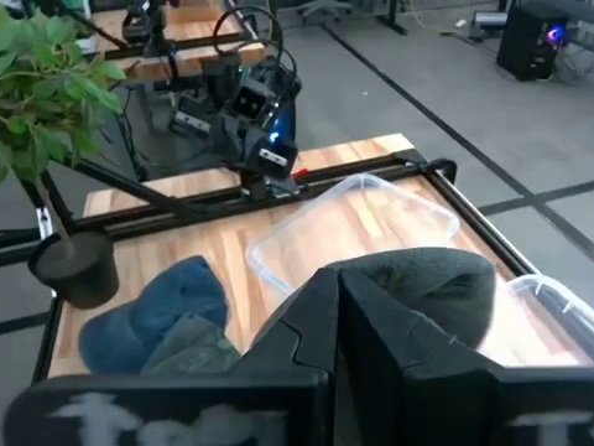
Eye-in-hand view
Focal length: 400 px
Tell which is farther away: the surface at (215,348) or the surface at (406,65). Answer: The surface at (406,65) sits farther back.
Estimate the camera's range to the surface at (507,67). Answer in m. Answer: Approximately 3.28 m.
Tell me how far into the scene the surface at (410,29) sits, measured from the camera. Answer in m. Answer: It's about 4.32 m away.
Is the surface at (192,175) more in the foreground than the surface at (381,340)? Answer: No
distance camera the surface at (571,182)
Answer in m. Answer: I'd estimate 2.15 m.
How far apart are the surface at (571,182) and the surface at (410,29) in real space, point to point (m)? Answer: Looks like 2.89 m.
